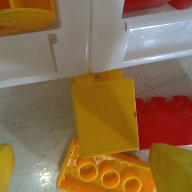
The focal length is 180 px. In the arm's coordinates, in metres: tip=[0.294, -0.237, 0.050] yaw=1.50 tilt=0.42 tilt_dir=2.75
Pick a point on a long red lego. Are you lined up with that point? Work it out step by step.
Long red lego: pixel (182, 121)
Going straight down, the gripper lands at: (81, 153)
Error right in the picture ≈ 0.055 m
Error up in the picture ≈ 0.015 m
Picture right, in the arm's axes = (cos(yaw), sin(yaw)) = (cos(1.50), sin(1.50)) = (0.071, 0.997)
Picture up, in the arm's axes = (-sin(yaw), cos(yaw)) = (-0.997, 0.071)
Move = error right * picture right + error up * picture up = 0.055 * (0.071, 0.997) + 0.015 * (-0.997, 0.071) = (-0.011, 0.056) m
Goal = tip + move = (0.294, -0.237) + (-0.011, 0.056) = (0.283, -0.181) m
Distance to move = sqrt((-0.011)^2 + 0.056^2) = 0.057 m
Lined up (within 0.02 m)? 0.057 >= 0.02, so no
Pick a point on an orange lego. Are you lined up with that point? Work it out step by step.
Orange lego: pixel (105, 175)
Going straight down, the gripper lands at: (81, 153)
Error right in the picture ≈ 0.019 m
Error up in the picture ≈ -0.026 m
Picture right, in the arm's axes = (cos(yaw), sin(yaw)) = (cos(1.50), sin(1.50)) = (0.071, 0.997)
Picture up, in the arm's axes = (-sin(yaw), cos(yaw)) = (-0.997, 0.071)
Move = error right * picture right + error up * picture up = 0.019 * (0.071, 0.997) + (-0.026) * (-0.997, 0.071) = (0.027, 0.017) m
Goal = tip + move = (0.294, -0.237) + (0.027, 0.017) = (0.321, -0.220) m
Distance to move = sqrt(0.027^2 + 0.017^2) = 0.032 m
Lined up (within 0.02 m)? 0.032 >= 0.02, so no
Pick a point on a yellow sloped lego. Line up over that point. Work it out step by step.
Yellow sloped lego: pixel (105, 116)
Going straight down, the gripper lands at: (81, 153)
Error right in the picture ≈ 0.012 m
Error up in the picture ≈ 0.019 m
Picture right, in the arm's axes = (cos(yaw), sin(yaw)) = (cos(1.50), sin(1.50)) = (0.071, 0.997)
Picture up, in the arm's axes = (-sin(yaw), cos(yaw)) = (-0.997, 0.071)
Move = error right * picture right + error up * picture up = 0.012 * (0.071, 0.997) + 0.019 * (-0.997, 0.071) = (-0.018, 0.013) m
Goal = tip + move = (0.294, -0.237) + (-0.018, 0.013) = (0.276, -0.224) m
Distance to move = sqrt((-0.018)^2 + 0.013^2) = 0.022 m
Already lined up (within 0.02 m)? 0.022 >= 0.02, so no
